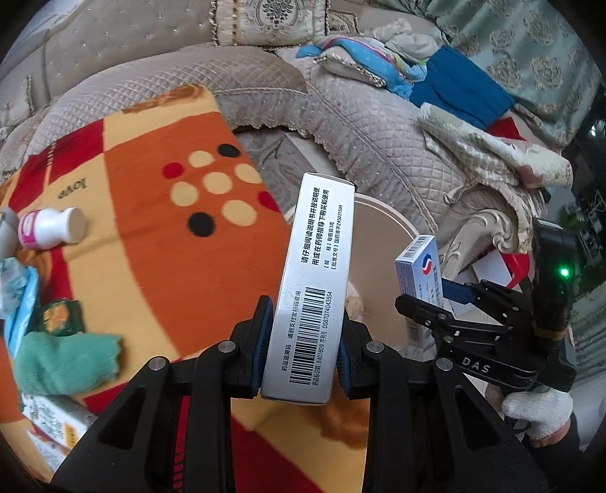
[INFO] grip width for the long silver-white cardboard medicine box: 28 millimetres
